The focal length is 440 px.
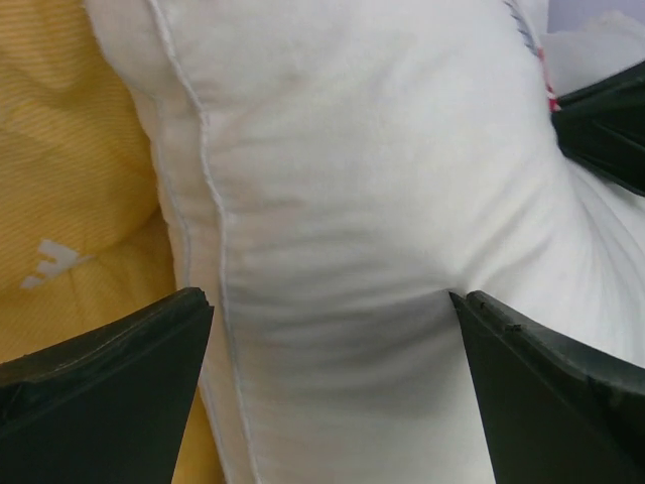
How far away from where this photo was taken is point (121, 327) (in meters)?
0.11

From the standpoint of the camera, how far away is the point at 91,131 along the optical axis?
0.609 ft

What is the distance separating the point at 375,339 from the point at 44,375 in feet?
0.32

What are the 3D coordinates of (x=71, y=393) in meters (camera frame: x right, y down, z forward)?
(-0.044, 0.027, 0.079)

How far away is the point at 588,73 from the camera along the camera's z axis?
0.937 ft

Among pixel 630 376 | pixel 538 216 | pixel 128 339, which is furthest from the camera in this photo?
pixel 538 216

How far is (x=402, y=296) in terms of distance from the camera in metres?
0.14

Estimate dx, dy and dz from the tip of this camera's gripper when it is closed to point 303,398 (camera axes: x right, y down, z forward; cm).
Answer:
(-1.1, 3.6, 0.2)

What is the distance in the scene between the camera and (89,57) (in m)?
0.17

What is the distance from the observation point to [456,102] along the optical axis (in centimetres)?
14.7

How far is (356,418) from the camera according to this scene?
6.01 inches

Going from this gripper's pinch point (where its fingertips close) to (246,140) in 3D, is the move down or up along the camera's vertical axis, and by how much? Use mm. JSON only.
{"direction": "up", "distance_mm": 49}

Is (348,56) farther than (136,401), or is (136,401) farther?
(348,56)

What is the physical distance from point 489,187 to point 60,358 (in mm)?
136

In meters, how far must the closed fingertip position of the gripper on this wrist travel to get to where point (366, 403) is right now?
0.04

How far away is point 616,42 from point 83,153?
1.170ft

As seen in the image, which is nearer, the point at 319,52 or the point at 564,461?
the point at 564,461

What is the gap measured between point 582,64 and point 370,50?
240mm

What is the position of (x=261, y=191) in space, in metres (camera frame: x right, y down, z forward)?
(-0.018, -0.015, 0.134)

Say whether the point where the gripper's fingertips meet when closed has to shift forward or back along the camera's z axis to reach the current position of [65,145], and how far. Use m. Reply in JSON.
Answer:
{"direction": "forward", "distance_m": 0.034}

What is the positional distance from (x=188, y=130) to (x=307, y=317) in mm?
68

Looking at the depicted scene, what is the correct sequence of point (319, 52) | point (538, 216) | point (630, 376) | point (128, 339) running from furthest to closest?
point (538, 216), point (319, 52), point (128, 339), point (630, 376)

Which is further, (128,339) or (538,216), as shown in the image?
(538,216)

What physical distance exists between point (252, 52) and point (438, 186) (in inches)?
2.75

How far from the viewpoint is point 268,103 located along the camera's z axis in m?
0.13

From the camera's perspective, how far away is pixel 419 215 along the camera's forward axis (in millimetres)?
139

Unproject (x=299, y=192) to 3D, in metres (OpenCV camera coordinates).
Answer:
(-0.007, -0.015, 0.134)
